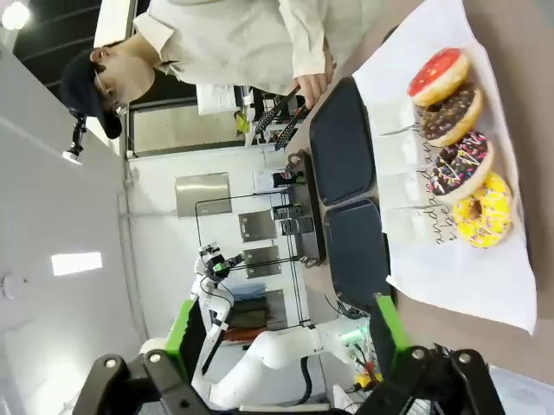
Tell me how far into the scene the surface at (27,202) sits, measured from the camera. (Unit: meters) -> 2.343
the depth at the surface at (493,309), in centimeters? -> 30.6
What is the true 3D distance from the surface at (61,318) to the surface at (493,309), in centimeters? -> 345.2
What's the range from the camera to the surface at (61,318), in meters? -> 2.530
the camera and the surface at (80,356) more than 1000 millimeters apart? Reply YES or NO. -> YES
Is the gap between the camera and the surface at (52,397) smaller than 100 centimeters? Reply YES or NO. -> NO
